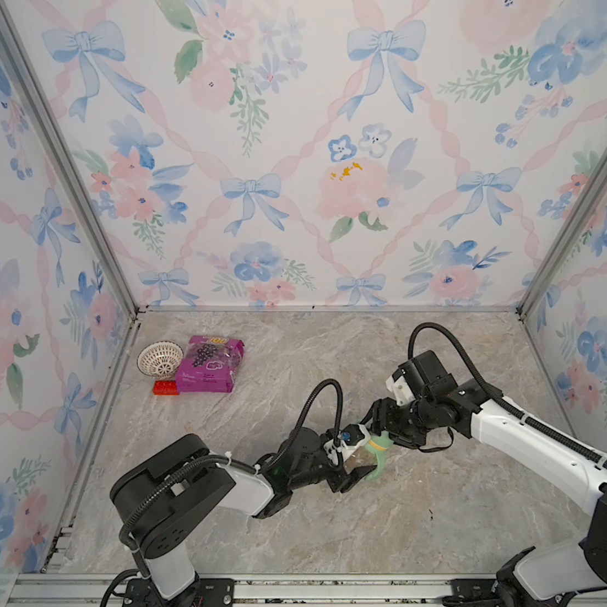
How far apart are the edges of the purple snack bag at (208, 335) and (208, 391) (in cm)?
15.5
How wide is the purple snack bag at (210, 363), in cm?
14.4
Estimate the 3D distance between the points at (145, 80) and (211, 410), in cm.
71.7
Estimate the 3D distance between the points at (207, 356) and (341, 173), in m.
0.546
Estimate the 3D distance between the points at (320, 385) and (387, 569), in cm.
41.4
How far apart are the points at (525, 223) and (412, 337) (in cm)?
55.7
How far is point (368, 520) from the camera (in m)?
0.857
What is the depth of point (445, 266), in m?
1.165
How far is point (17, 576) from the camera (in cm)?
78.4
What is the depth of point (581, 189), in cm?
97.5
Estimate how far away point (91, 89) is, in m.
0.814
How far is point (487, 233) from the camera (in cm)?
107.6
